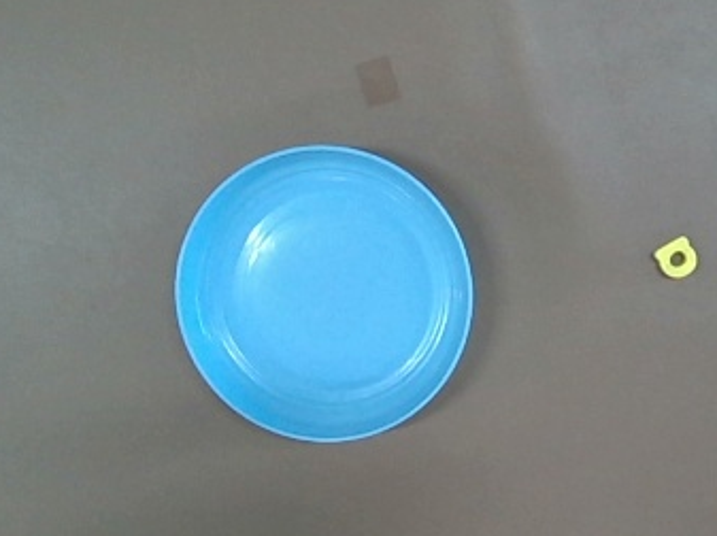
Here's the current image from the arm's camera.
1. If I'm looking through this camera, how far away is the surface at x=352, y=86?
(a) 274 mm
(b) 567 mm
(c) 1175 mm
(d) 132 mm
(b)
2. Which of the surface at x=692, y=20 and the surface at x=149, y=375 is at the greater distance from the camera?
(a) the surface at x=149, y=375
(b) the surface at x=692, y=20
(a)
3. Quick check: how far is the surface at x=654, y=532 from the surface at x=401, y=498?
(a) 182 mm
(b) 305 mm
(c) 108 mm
(a)
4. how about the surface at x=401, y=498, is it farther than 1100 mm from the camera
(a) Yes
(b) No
(b)
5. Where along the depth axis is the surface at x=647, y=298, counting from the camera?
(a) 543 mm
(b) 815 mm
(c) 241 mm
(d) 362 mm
(a)
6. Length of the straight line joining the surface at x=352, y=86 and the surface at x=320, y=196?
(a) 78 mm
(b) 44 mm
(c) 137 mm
(a)
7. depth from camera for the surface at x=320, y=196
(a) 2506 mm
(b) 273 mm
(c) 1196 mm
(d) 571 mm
(d)
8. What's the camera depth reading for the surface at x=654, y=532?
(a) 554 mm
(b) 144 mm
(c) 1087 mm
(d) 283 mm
(a)
